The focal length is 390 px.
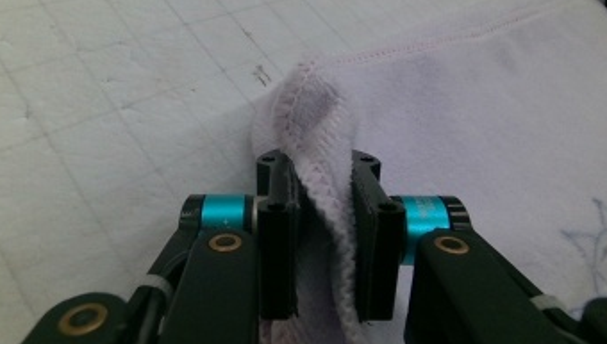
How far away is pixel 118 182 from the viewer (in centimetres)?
9.9

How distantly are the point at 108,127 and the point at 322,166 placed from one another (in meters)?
0.062

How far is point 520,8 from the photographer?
0.811 ft

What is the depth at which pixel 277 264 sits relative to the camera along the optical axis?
0.077m

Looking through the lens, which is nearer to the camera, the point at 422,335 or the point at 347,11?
the point at 422,335

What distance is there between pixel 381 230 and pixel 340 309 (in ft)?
0.068

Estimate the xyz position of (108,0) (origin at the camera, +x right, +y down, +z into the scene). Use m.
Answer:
(-0.068, -0.060, 0.129)

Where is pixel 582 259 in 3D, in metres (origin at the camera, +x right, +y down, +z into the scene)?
(0.097, 0.031, 0.142)

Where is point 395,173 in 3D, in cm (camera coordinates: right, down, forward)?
(3.0, 0.1, 13.2)

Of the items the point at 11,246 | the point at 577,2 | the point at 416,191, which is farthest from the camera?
the point at 577,2

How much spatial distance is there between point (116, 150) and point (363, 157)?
0.067 m

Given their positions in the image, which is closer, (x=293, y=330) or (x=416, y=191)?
(x=293, y=330)

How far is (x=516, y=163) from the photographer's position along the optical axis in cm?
16.9

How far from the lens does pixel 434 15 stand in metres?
0.207

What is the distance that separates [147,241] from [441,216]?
69 millimetres

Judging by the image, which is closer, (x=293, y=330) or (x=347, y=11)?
(x=293, y=330)

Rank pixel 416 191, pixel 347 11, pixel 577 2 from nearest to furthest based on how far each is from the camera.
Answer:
pixel 416 191 → pixel 347 11 → pixel 577 2

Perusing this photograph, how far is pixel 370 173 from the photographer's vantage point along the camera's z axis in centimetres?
9.4

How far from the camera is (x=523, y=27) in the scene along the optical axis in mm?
235

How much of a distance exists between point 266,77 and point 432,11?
0.389 ft

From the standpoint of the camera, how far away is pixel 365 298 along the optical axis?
82 mm

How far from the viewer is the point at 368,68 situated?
0.160m

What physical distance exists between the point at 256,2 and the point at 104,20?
0.061m
